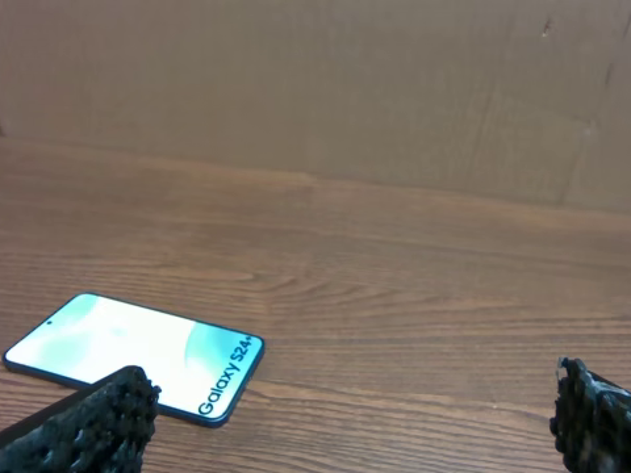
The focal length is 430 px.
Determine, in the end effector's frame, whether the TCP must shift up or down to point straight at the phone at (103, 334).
Down.
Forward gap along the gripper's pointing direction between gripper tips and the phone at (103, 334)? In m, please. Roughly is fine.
About 0.17 m.
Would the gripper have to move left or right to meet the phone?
Left.
